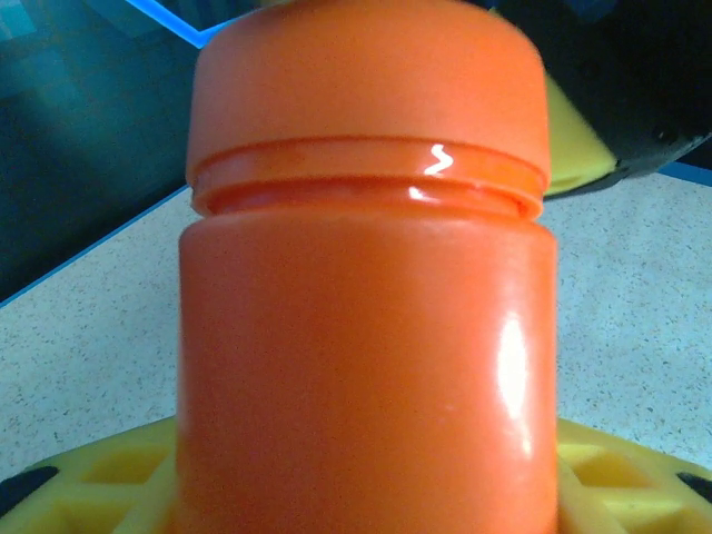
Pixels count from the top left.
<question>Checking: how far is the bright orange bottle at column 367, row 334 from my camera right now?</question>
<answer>Somewhere near 4.6 cm.</answer>
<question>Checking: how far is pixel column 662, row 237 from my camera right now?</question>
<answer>Somewhere near 45.5 cm.</answer>
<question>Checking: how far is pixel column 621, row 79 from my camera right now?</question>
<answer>Somewhere near 11.3 cm.</answer>
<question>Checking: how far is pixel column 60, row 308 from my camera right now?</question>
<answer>Somewhere near 43.0 cm.</answer>
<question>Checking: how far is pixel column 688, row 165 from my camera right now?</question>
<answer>Somewhere near 55.2 cm.</answer>
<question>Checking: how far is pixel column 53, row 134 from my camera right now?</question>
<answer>Somewhere near 44.2 cm.</answer>
